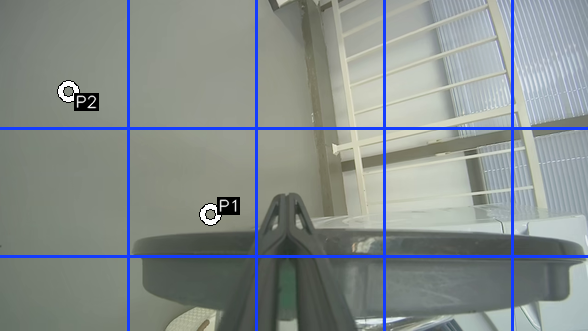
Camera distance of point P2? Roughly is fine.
Approximately 412 millimetres
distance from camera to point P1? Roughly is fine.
Approximately 630 millimetres
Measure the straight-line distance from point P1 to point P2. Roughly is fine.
Approximately 411 millimetres
